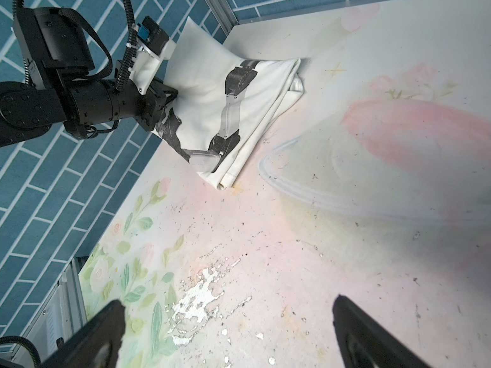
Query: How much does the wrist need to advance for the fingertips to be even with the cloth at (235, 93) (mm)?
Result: To be level with the cloth at (235, 93), the gripper must still advance 368 millimeters.
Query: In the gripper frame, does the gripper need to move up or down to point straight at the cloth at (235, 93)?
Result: For pointing at the cloth at (235, 93), the required vertical shift in gripper coordinates is up.
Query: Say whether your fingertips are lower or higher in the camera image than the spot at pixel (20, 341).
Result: In the camera image, the fingertips appear higher than the spot at pixel (20, 341).
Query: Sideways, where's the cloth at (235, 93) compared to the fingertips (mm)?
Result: With respect to the gripper tips, the lateral displacement of the cloth at (235, 93) is 25 millimeters right.
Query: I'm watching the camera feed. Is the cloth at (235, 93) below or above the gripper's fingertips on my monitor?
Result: The cloth at (235, 93) appears above the gripper's fingertips in the picture.
